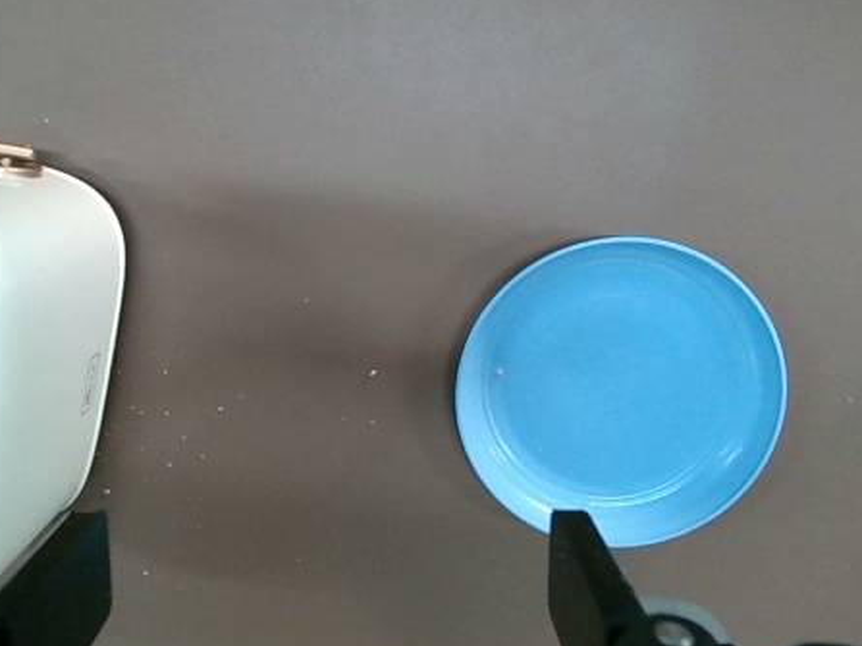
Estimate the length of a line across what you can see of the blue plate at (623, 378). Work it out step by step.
Actual size ~ 19.9 cm
Edge pixels: (463, 352), (782, 427)
Size in pixels = sqrt((782 - 463)**2 + (427 - 352)**2) = 328 px
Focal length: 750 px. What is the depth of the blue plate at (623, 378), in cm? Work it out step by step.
Depth = focal length * actual size / size in pixels = 750 * 19.9 / 328 = 45.5 cm
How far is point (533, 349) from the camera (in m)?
0.47
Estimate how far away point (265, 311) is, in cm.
47.7
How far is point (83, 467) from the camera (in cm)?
46.9
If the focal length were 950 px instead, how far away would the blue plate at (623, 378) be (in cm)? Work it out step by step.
Depth = focal length * actual size / size in pixels = 950 * 19.9 / 328 = 57.6 cm
